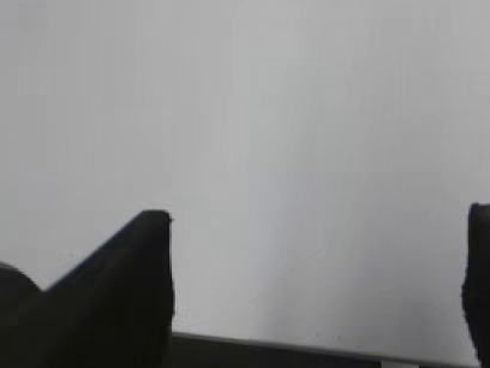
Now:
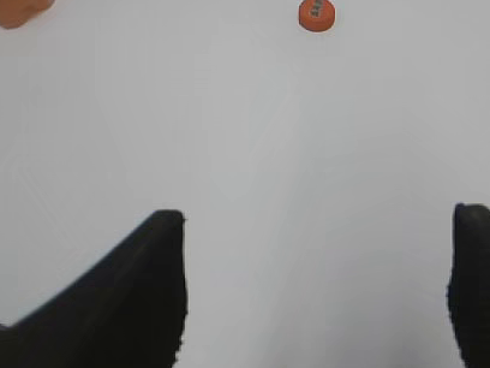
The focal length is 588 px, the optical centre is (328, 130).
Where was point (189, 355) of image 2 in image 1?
[193, 297]
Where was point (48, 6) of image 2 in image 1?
out of view
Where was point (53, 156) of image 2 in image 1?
[51, 85]
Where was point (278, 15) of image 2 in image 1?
out of view
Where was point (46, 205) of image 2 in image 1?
[44, 136]
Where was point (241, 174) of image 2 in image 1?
[249, 108]
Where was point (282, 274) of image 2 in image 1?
[290, 216]
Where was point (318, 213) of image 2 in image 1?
[330, 152]
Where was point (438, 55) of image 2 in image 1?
out of view
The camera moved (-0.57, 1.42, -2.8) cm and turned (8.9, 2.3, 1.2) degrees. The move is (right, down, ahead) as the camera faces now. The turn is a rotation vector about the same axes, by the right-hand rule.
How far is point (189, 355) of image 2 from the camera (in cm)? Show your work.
Same point in image 1: (193, 297)
Lens distortion: small
Without the rotation = (193, 297) rotated by (-8.9, -2.3, -1.2) degrees = (164, 407)
Parallax in y = 407 - 355 = 52 px
Pixels from centre = 407 - 130 = 277 px
Depth = (focal length × move down - pixels from centre × move ahead) / parallax = (588 × 1.42 - 277 × (-2.8)) / 52 = (834.96 - (-775.6)) / 52 = 1610.56 / 52 = 31.0 cm
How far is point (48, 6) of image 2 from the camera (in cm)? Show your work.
Same point in image 1: out of view, so can't triangulate
Estimated depth ≈ 45.6 cm
